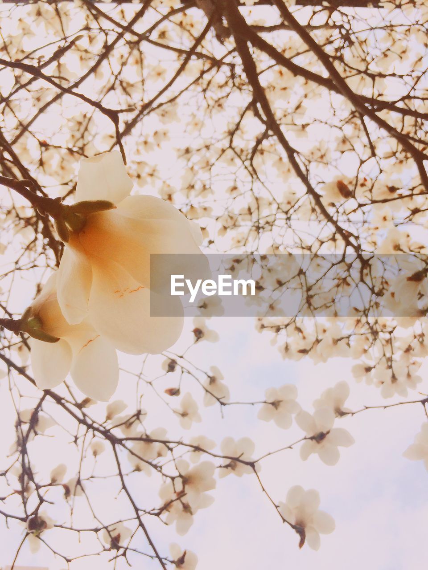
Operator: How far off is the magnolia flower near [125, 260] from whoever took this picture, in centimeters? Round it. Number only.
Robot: 25
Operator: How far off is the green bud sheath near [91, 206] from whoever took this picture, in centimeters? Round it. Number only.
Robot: 24
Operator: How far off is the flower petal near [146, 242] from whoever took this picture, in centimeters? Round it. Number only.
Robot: 25
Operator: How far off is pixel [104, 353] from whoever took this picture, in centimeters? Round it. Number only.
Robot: 27
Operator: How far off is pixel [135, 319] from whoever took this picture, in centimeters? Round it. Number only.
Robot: 25
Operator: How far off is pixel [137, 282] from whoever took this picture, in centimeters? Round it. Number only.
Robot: 25
